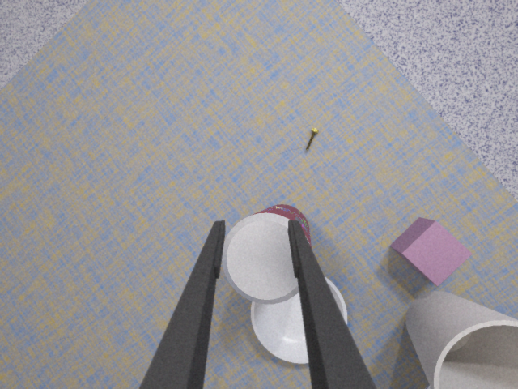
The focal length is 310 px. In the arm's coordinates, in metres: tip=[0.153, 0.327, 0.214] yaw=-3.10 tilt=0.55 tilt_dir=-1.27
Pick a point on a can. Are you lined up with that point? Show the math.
Can: at (263, 255)
Where the gripper would land: (288, 203)
Offset right in the picture ≈ -0.007 m
Offset up in the picture ≈ -0.025 m
Picture right, in the arm's axes = (cos(yaw), sin(yaw)) = (cos(-3.10), sin(-3.10)) = (-0.999, -0.042)
Picture up, in the arm's axes = (-sin(yaw), cos(yaw)) = (0.042, -0.999)
Move = offset right × picture right + offset up × picture up = -0.007 × (-0.999, -0.042) + (-0.025) × (0.042, -0.999) = (0.006, 0.025) m
Goal = tip + move = (0.153, 0.327) + (0.006, 0.025) = (0.159, 0.352) m
Distance to move = √(0.006² + 0.025²) = 0.026 m
Lined up (within 0.02 m)? 0.026 ≥ 0.02, so no
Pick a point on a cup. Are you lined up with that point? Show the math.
Cup: at (473, 352)
Where the gripper would land: (288, 203)
Offset right in the picture ≈ 0.159 m
Offset up in the picture ≈ -0.130 m
Picture right, in the arm's axes = (cos(yaw), sin(yaw)) = (cos(-3.10), sin(-3.10)) = (-0.999, -0.042)
Picture up, in the arm's axes = (-sin(yaw), cos(yaw)) = (0.042, -0.999)
Move = offset right × picture right + offset up × picture up = 0.159 × (-0.999, -0.042) + (-0.130) × (0.042, -0.999) = (-0.164, 0.123) m
Goal = tip + move = (0.153, 0.327) + (-0.164, 0.123) = (-0.011, 0.450) m
Distance to move = √((-0.164)² + 0.123²) = 0.205 m
Lined up (within 0.02 m)? 0.205 ≥ 0.02, so no
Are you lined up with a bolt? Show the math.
Bolt: at (314, 132)
Where the gripper would land: (288, 203)
Offset right in the picture ≈ 0.026 m
Offset up in the picture ≈ 0.069 m
Picture right, in the arm's axes = (cos(yaw), sin(yaw)) = (cos(-3.10), sin(-3.10)) = (-0.999, -0.042)
Picture up, in the arm's axes = (-sin(yaw), cos(yaw)) = (0.042, -0.999)
Move = offset right × picture right + offset up × picture up = 0.026 × (-0.999, -0.042) + 0.069 × (0.042, -0.999) = (-0.023, -0.070) m
Goal = tip + move = (0.153, 0.327) + (-0.023, -0.070) = (0.130, 0.257) m
Distance to move = √((-0.023)² + (-0.070)²) = 0.074 m
Lined up (within 0.02 m)? 0.074 ≥ 0.02, so no
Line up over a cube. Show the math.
Cube: at (430, 250)
Where the gripper would land: (288, 203)
Offset right in the picture ≈ 0.118 m
Offset up in the picture ≈ -0.037 m
Picture right, in the arm's axes = (cos(yaw), sin(yaw)) = (cos(-3.10), sin(-3.10)) = (-0.999, -0.042)
Picture up, in the arm's axes = (-sin(yaw), cos(yaw)) = (0.042, -0.999)
Move = offset right × picture right + offset up × picture up = 0.118 × (-0.999, -0.042) + (-0.037) × (0.042, -0.999) = (-0.119, 0.032) m
Goal = tip + move = (0.153, 0.327) + (-0.119, 0.032) = (0.034, 0.359) m
Distance to move = √((-0.119)² + 0.032²) = 0.123 m
Lined up to begin with (within 0.02 m)? 0.123 ≥ 0.02, so no
